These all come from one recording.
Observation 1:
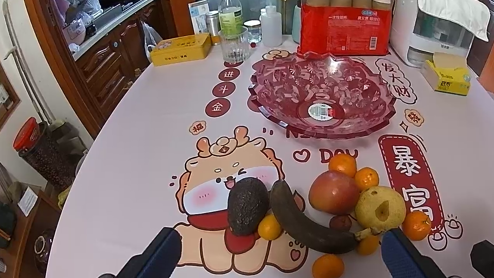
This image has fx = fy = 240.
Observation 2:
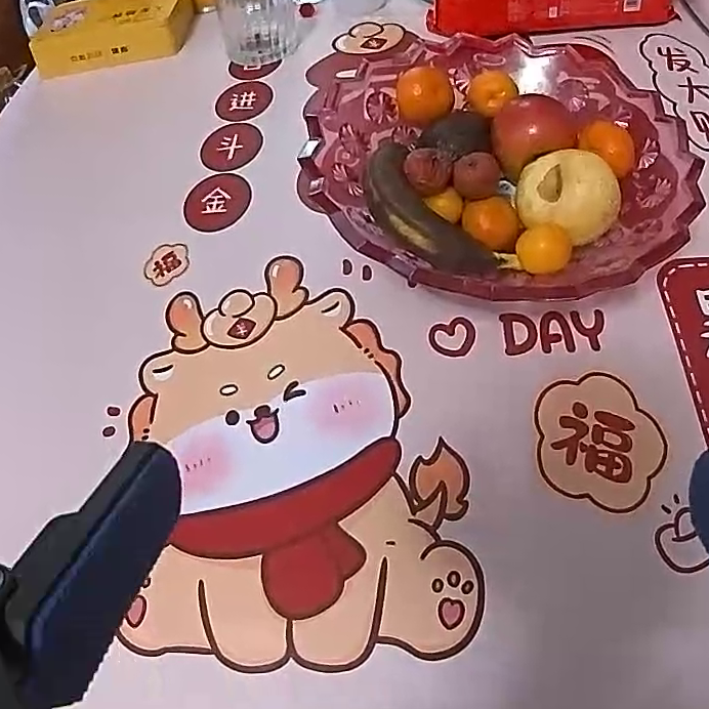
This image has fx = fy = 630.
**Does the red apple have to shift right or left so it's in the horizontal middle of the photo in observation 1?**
Left.

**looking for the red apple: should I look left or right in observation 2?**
Right.

